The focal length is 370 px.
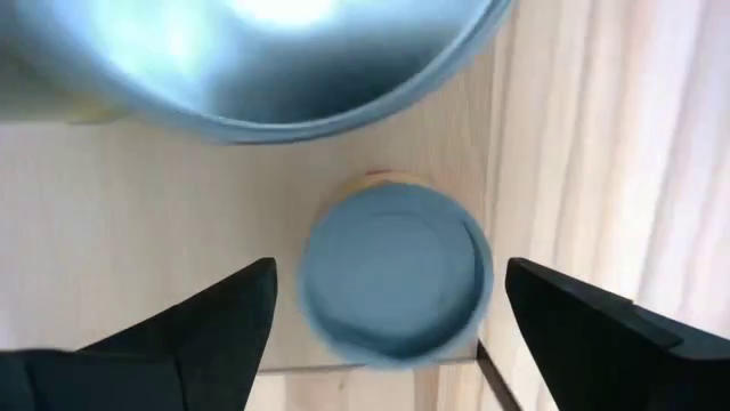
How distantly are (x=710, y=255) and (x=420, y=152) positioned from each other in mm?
199

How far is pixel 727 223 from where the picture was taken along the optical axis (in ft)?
0.726

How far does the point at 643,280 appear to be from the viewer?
0.743 feet

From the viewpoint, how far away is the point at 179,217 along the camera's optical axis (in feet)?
0.577

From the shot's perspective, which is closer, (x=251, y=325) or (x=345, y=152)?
(x=251, y=325)

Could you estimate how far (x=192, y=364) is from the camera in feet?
0.204

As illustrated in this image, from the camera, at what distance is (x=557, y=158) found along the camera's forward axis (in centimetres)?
20.2

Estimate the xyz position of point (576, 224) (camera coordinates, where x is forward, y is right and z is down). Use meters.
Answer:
(0.213, 0.124, 0.010)

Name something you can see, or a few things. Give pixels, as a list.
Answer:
- short grey-lidded can (392, 280)

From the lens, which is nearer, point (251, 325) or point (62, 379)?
point (62, 379)

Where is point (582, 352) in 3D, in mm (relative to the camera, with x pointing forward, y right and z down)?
(76, 46, 30)

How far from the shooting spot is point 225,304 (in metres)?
0.075

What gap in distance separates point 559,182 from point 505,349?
0.358ft

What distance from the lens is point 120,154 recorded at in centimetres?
16.6

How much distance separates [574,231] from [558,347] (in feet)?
0.502

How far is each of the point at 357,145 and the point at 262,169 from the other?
4.7 cm

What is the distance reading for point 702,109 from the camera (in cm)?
20.2

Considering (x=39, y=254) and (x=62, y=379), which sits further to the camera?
(x=39, y=254)
